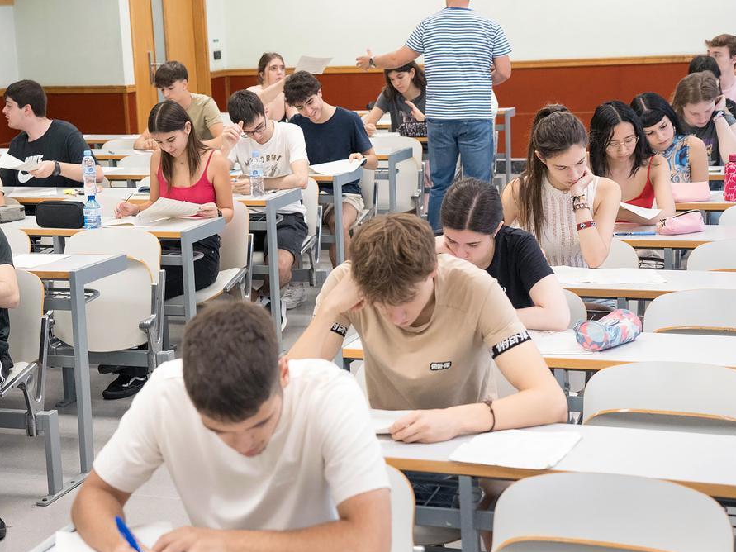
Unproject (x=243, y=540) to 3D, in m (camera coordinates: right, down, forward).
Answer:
(-0.20, 0.41, 1.64)

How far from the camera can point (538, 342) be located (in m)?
3.03

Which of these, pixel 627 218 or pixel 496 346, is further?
pixel 627 218

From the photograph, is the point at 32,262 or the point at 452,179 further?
the point at 452,179

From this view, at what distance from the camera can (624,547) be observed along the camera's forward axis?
1896 millimetres

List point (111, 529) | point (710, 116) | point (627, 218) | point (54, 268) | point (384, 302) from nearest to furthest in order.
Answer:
point (111, 529) < point (384, 302) < point (54, 268) < point (627, 218) < point (710, 116)

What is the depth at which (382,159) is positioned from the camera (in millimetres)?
6906

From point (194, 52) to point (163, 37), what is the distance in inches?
28.2

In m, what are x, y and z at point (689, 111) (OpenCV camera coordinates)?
(1.69, -0.87, 5.61)

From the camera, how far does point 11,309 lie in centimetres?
365

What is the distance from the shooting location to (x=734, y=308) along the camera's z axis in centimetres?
322

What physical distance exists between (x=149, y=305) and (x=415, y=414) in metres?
2.17

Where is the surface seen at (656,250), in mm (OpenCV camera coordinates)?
(1400, -122, 5155)

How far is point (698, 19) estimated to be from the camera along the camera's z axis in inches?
423

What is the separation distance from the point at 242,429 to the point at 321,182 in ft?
15.5

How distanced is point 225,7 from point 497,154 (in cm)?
375

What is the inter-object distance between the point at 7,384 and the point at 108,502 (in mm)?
1853

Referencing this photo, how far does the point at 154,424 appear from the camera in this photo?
69.7 inches

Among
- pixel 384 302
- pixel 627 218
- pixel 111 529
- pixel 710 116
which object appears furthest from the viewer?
pixel 710 116

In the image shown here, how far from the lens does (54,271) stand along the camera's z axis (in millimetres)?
3760

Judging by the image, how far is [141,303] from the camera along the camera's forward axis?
421 centimetres

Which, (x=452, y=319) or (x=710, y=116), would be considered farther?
(x=710, y=116)

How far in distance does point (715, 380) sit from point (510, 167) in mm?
7479
